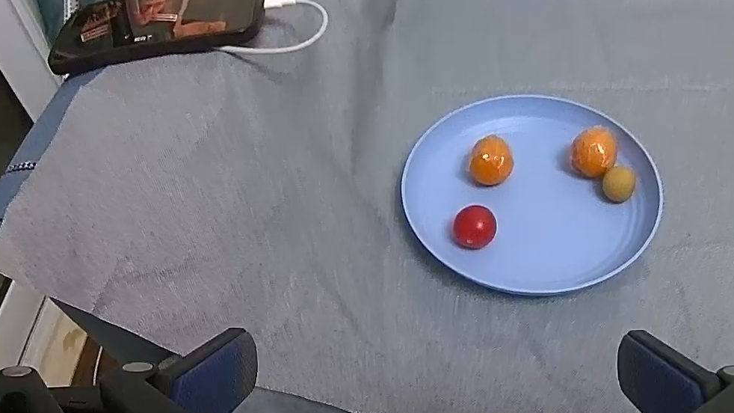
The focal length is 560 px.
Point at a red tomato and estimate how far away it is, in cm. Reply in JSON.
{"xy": [474, 226], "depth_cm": 39.8}
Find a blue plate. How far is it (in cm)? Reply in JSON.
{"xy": [532, 273], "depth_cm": 39.3}
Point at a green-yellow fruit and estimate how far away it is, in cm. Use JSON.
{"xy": [618, 183], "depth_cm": 41.9}
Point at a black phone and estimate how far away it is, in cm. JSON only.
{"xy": [158, 22], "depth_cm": 34.5}
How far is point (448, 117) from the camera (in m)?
0.468
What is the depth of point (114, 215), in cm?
26.1
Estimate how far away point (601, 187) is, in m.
0.436
